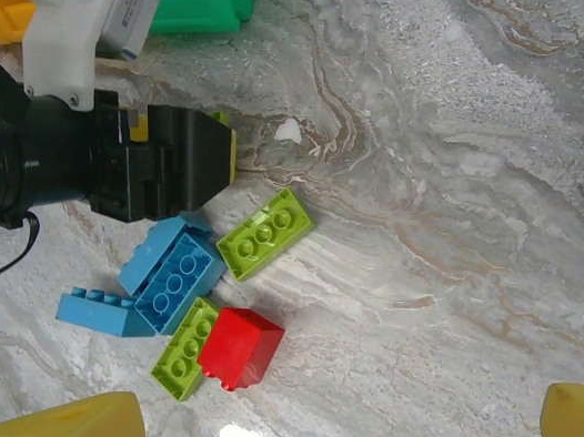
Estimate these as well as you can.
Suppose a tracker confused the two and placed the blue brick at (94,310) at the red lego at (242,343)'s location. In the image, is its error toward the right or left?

right

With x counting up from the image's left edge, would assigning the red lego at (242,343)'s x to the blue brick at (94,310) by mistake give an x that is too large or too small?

too large

